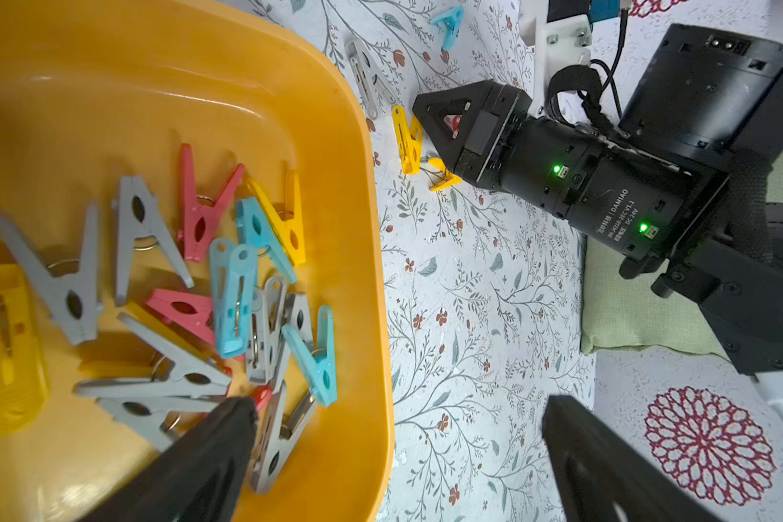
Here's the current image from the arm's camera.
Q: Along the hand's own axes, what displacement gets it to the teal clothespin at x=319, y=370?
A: Left 2.1 inches, down 2.8 inches, forward 3.0 inches.
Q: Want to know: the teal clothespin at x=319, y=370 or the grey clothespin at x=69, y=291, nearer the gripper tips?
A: The teal clothespin.
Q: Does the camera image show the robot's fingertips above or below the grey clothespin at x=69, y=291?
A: Below.
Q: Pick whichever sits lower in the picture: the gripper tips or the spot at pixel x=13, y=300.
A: The gripper tips.
